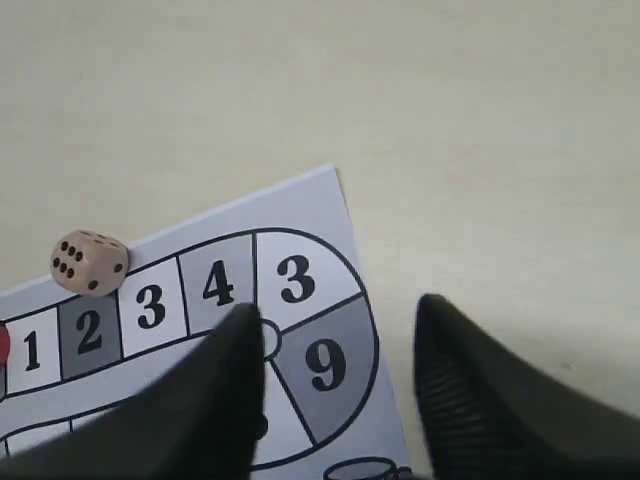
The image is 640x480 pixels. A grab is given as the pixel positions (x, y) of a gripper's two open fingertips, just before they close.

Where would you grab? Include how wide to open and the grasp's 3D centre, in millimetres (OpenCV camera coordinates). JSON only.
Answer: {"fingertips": [[92, 315], [114, 216]], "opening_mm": 57, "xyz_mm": [-124, 25, 285]}

